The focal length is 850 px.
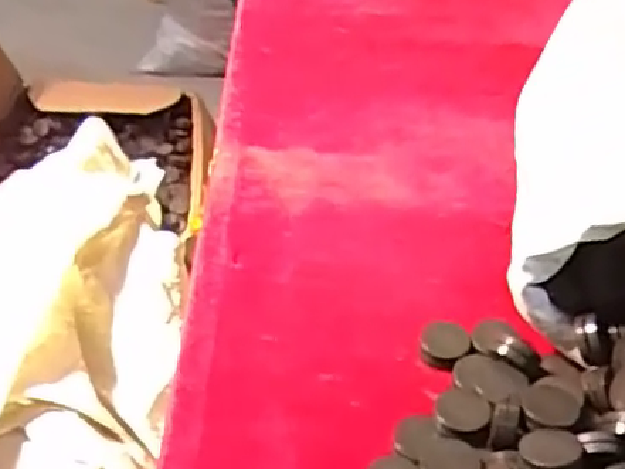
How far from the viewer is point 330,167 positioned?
2.336 feet

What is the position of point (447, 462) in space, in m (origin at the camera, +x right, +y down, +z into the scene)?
(0.076, 0.129, 0.474)

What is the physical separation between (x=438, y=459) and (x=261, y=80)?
0.44 meters

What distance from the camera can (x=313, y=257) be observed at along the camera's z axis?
2.080ft

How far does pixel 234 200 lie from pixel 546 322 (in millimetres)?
271

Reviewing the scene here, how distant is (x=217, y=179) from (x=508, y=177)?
239 millimetres

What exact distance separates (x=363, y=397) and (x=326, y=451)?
0.05 meters

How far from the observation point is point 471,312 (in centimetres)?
59.4

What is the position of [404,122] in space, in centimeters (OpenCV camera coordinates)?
(8.3, -10.0, 76.2)

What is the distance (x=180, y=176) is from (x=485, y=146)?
878 millimetres

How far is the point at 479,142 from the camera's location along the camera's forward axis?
753mm

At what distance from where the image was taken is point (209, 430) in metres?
0.51

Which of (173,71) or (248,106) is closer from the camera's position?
(248,106)

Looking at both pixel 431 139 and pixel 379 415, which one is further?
pixel 431 139

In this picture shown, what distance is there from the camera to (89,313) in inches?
45.69

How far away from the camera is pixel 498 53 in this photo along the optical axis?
2.702 feet

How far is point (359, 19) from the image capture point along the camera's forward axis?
90.3 cm

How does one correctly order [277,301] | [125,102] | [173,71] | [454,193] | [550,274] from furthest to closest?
[173,71]
[125,102]
[454,193]
[277,301]
[550,274]

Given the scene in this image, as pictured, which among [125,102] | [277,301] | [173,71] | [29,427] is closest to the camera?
[277,301]

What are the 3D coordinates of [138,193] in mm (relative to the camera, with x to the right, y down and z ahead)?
(-233, -55, 1166)

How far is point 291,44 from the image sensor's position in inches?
33.03

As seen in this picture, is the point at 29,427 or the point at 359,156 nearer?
the point at 359,156

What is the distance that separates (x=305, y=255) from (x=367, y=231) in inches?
2.25
